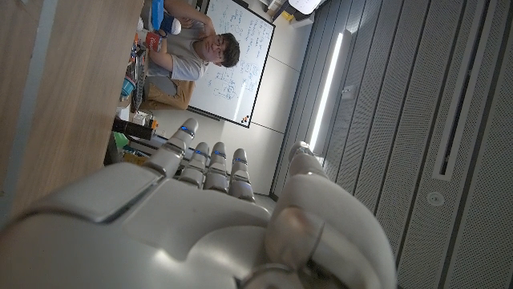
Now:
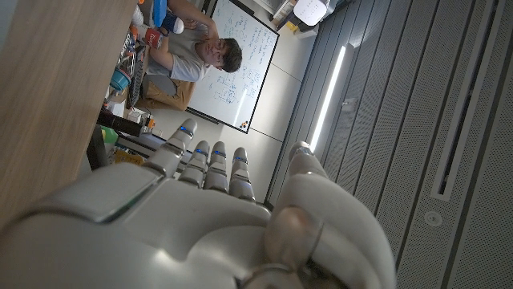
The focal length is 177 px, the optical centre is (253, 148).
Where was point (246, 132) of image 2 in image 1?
[247, 126]
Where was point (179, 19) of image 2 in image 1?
[176, 20]
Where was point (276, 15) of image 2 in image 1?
[270, 6]
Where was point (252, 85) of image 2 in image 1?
[251, 79]
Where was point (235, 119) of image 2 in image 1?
[235, 114]
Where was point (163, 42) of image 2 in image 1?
[162, 44]
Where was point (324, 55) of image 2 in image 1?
[321, 43]
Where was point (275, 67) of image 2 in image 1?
[273, 59]
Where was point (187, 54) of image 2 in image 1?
[185, 53]
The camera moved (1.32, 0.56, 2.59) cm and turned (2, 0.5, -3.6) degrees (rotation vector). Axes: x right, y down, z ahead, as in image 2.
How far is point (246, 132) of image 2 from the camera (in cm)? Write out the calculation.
Match in image 1: (247, 126)
Lens distortion: small
Corrected for the turn = (247, 126) rotated by (-2, -0.5, 3.6) degrees = (247, 132)
Parallax in x = 247 − 246 = 1 px, too small to triangulate
Estimated depth ≈ 211.6 cm
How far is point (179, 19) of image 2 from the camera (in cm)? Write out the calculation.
Match in image 1: (176, 20)
Lens distortion: small, but non-square pixels can throw off triangulation
Estimated depth ≈ 91.9 cm
